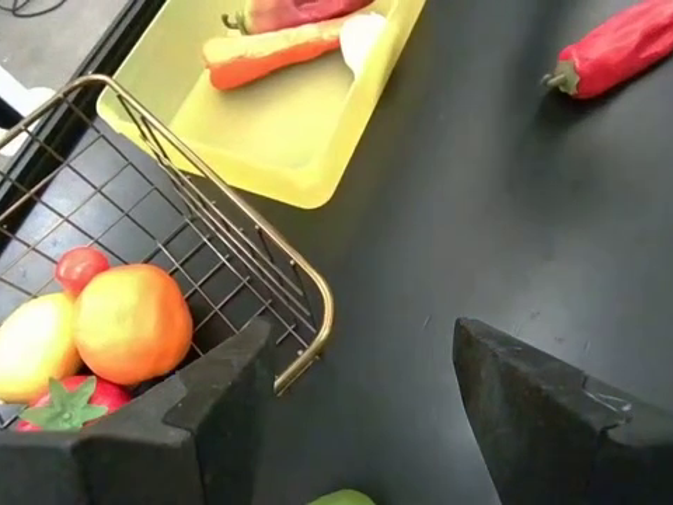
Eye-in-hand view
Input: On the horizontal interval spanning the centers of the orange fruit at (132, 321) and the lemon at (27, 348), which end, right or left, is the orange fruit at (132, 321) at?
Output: right
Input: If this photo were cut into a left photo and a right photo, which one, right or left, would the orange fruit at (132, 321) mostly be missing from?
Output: right
